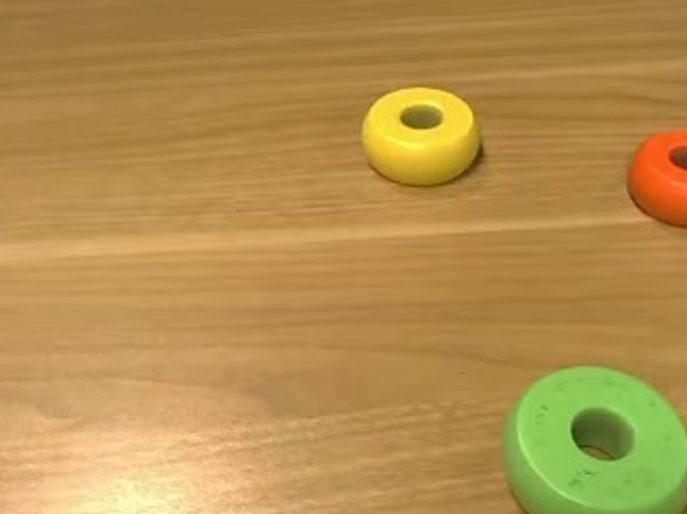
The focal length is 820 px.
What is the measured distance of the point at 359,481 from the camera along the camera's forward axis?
0.236 meters

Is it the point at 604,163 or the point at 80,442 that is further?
the point at 604,163

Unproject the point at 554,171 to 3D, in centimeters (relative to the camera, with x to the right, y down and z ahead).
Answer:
(8.9, -3.6, 33.8)

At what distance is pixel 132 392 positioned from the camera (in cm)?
26.2

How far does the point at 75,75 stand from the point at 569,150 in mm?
237

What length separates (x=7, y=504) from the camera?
23.4 cm

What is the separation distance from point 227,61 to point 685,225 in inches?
9.03

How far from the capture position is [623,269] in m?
0.295

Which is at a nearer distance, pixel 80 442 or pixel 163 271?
pixel 80 442

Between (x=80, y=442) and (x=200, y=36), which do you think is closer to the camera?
(x=80, y=442)

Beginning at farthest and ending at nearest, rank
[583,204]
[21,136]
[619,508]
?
1. [21,136]
2. [583,204]
3. [619,508]

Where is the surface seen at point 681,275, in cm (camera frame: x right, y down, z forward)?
(12.4, 0.7, 29.2)

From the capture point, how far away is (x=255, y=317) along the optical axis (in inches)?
11.16

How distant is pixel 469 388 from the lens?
0.259 metres

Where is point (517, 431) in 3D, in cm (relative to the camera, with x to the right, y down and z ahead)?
(4.9, 4.9, 22.5)

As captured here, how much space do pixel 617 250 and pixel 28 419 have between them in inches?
8.37

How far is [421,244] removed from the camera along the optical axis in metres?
0.308

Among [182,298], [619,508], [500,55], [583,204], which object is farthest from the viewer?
[500,55]

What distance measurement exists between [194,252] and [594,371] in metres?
0.151

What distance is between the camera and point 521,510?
22.7 centimetres

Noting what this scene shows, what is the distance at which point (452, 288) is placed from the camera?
0.291 metres

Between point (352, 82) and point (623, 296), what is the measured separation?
6.80 inches

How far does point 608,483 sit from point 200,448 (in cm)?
11.8
